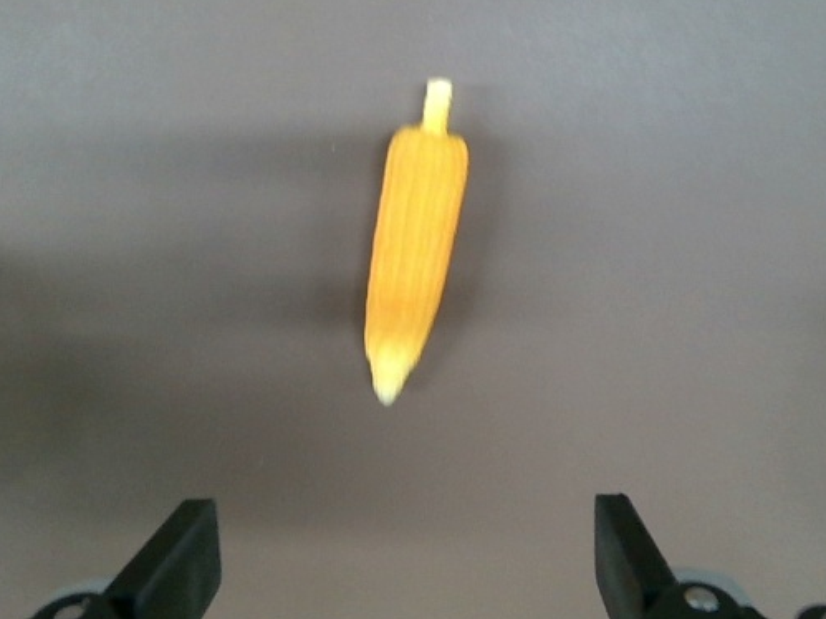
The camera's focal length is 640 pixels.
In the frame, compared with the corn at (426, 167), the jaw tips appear lower.
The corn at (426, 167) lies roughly 24.0 centimeters from the fingertips.
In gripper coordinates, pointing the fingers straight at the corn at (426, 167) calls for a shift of 0.1 centimeters to the left and 9.4 centimeters up.
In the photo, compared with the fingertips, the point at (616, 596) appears lower.
